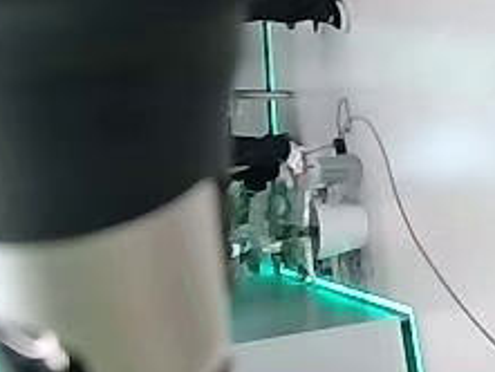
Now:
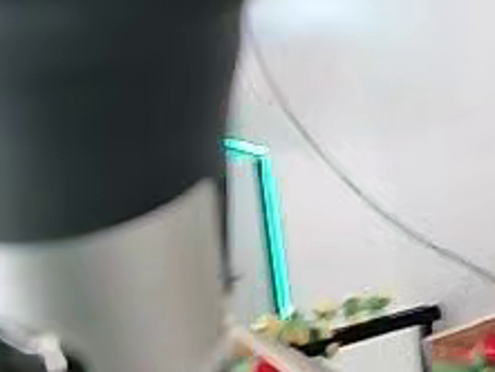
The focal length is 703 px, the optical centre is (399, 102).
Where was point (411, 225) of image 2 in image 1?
out of view
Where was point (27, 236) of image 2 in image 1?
on the gripper
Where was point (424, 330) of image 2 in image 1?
out of view
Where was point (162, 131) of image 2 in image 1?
on the gripper
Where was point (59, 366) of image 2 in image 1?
on the gripper
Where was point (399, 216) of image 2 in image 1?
out of view
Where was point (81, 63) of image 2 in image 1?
on the gripper
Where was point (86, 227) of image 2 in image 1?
on the gripper
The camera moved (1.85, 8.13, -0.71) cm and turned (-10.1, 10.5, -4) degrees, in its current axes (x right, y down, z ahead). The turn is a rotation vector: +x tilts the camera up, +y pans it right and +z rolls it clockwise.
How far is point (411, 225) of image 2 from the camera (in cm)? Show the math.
In image 1: out of view, so can't triangulate
Depth by eye ≈ 141.7 cm
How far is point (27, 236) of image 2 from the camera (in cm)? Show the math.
In image 1: it moves with the camera, so can't triangulate
Depth by eye ≈ 7.9 cm
